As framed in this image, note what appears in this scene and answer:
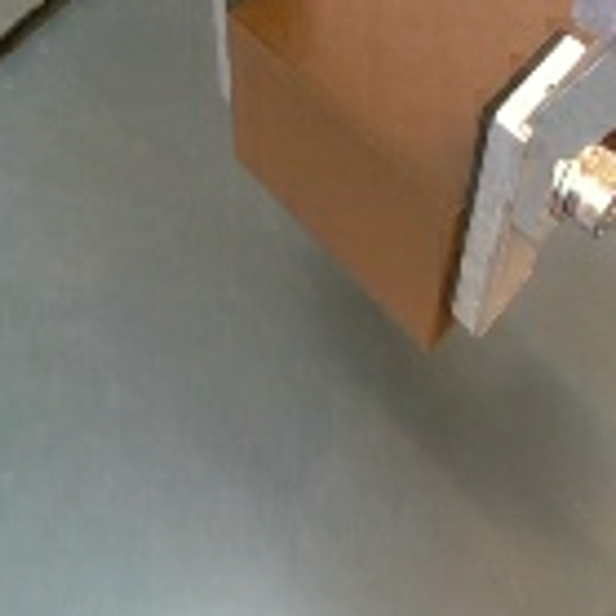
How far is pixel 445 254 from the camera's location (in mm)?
132

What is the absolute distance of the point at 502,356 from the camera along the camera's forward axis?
0.732 ft

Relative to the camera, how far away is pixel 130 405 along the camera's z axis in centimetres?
22.0

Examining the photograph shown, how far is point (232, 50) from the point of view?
0.159 meters

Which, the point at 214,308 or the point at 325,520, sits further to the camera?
the point at 214,308

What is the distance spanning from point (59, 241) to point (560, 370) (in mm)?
175

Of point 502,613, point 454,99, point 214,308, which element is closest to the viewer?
point 454,99

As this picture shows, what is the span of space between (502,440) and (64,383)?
0.139 m

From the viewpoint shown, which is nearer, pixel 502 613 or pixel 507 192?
pixel 507 192

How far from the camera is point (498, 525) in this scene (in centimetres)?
20.0

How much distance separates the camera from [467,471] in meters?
0.207

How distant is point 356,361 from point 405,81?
9.4cm

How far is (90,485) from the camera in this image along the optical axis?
0.684 ft

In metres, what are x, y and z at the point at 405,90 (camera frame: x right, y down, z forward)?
(0.020, -0.034, 0.143)

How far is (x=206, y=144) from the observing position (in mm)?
266

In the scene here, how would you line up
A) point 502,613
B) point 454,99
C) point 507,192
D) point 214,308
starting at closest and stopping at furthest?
point 507,192 < point 454,99 < point 502,613 < point 214,308

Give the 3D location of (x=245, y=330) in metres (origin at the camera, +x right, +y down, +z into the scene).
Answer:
(-0.020, 0.005, 0.230)

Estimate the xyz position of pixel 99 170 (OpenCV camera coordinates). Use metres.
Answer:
(-0.078, -0.039, 0.262)

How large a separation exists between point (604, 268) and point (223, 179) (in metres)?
0.138

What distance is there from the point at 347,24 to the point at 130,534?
123 millimetres

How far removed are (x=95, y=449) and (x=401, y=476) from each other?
9.3 cm

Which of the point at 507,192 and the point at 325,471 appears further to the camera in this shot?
the point at 325,471

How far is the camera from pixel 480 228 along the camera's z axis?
0.125 m
